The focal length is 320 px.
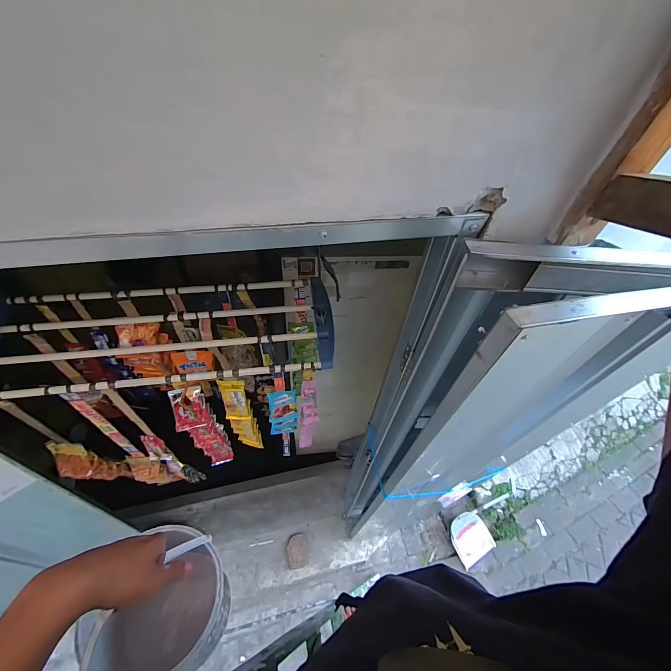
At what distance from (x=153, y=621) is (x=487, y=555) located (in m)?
2.117

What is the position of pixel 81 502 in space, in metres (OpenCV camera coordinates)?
(-0.888, 0.582, 1.118)

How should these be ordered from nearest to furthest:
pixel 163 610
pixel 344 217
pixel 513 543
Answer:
pixel 344 217 < pixel 163 610 < pixel 513 543

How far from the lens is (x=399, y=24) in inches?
11.20

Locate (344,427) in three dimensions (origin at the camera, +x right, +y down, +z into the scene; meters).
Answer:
(0.057, 0.610, 2.117)

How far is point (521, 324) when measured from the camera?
0.379 meters

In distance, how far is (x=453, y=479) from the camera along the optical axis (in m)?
1.007

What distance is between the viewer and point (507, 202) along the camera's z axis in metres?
0.450

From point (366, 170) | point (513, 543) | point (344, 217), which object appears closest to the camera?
point (366, 170)

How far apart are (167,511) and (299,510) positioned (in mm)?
819

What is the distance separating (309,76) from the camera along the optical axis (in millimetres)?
308

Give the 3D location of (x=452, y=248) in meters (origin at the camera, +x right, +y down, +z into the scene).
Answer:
(0.187, -0.139, 0.510)

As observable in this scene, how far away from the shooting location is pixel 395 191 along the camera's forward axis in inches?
15.72

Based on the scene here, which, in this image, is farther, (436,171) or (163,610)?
(163,610)

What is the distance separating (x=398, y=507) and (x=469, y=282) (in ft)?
6.580

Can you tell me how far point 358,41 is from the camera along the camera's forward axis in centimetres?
28.8

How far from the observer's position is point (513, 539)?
2.134 m

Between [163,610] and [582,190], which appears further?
[163,610]

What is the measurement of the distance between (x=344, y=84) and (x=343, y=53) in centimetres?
2.3

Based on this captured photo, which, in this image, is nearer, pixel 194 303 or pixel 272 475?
pixel 194 303

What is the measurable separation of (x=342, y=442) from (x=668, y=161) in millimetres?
2026

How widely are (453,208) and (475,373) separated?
234mm

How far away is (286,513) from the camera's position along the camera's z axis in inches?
82.89
